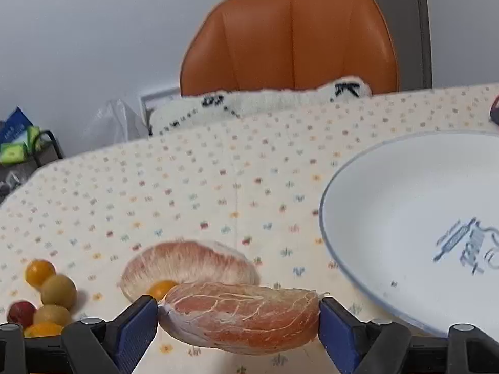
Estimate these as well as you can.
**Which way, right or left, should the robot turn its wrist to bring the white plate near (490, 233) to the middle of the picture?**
Right.

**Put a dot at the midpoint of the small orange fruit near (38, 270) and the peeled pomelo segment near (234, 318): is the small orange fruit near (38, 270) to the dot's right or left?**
Left.

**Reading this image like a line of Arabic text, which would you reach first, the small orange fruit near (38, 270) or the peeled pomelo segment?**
The peeled pomelo segment.

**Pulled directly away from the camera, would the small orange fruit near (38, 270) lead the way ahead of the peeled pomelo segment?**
Yes.

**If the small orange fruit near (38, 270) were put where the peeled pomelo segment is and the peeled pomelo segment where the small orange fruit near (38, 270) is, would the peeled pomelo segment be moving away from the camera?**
Yes.

